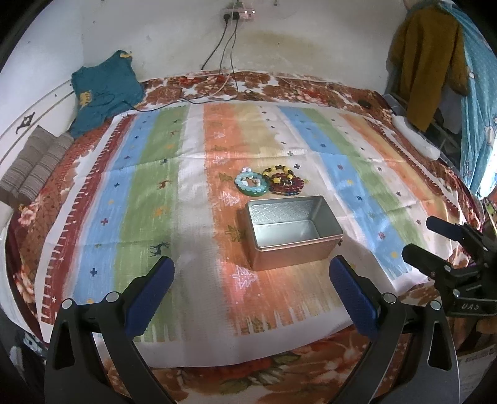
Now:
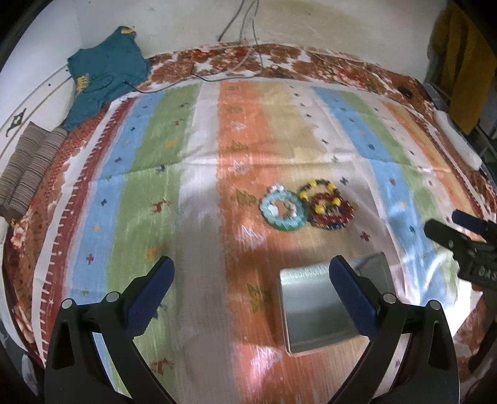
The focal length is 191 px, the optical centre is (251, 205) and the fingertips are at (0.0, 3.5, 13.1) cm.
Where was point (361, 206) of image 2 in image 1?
[311, 181]
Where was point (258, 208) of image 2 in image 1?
[234, 183]
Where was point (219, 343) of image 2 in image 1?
[208, 262]
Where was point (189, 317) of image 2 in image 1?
[186, 248]
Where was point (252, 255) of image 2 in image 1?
[230, 209]
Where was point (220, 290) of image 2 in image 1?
[209, 229]
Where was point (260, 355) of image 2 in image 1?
[239, 273]
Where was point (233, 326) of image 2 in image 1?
[218, 249]
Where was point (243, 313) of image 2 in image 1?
[225, 241]
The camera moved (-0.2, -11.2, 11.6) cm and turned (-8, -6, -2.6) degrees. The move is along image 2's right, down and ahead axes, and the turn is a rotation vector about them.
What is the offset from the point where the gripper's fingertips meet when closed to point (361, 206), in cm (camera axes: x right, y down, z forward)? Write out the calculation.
Same point in image 1: (311, 181)
Lens distortion: significant, but it mostly cancels in the depth
With the camera's turn undone = (311, 181) rotated by (8, 6, 2.6) degrees = (338, 155)
Parallax in y = 155 - 206 = -51 px
Pixels from centre = 155 - 205 = -50 px
Depth = (focal length * move down - pixels from centre * move ahead) / parallax = (191 * (-11.2) - (-50) * 11.6) / (-51) = (-2139.2 - (-580)) / (-51) = -1559.2 / (-51) = 30.6 cm
Right of the camera: about 19.9 cm
Down from the camera: about 0.3 cm
From the fingertips = (right, down, depth) - fingertips = (19.9, 0.3, 30.6) - (0.0, 3.5, 13.1) = (19.9, -3.2, 17.5) cm
Between the fingers? no
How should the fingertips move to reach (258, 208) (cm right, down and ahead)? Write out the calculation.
Same point in image 1: (234, 183)
Lens distortion: small
With the camera's turn undone = (234, 183) rotated by (8, 6, 2.6) degrees = (256, 155)
Parallax in y = 155 - 208 = -53 px
Pixels from centre = 155 - 205 = -50 px
Depth = (focal length * move down - pixels from centre * move ahead) / parallax = (191 * (-11.2) - (-50) * 11.6) / (-53) = (-2139.2 - (-580)) / (-53) = -1559.2 / (-53) = 29.4 cm
Right of the camera: about 1.0 cm
Down from the camera: about 0.6 cm
From the fingertips = (right, down, depth) - fingertips = (1.0, 0.6, 29.4) - (0.0, 3.5, 13.1) = (1.0, -2.9, 16.3) cm
Between the fingers? no
